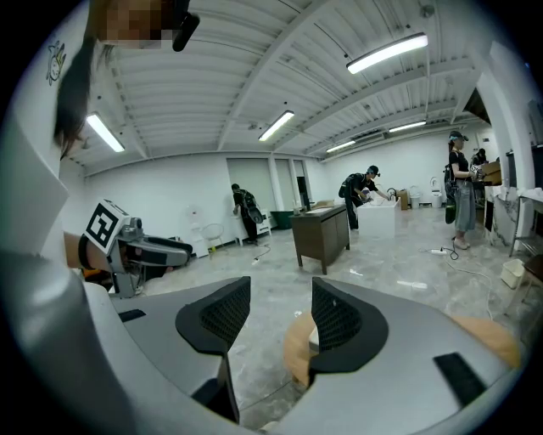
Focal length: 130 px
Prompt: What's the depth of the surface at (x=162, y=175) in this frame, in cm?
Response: 251.1 cm

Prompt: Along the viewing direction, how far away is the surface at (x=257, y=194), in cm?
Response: 426.5 cm

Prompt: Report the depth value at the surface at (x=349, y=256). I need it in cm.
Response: 174.6 cm

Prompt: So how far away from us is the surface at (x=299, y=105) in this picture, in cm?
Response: 221.3 cm

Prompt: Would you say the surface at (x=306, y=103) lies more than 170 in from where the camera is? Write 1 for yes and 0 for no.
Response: 0

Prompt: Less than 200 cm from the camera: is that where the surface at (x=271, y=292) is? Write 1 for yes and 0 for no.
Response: 1

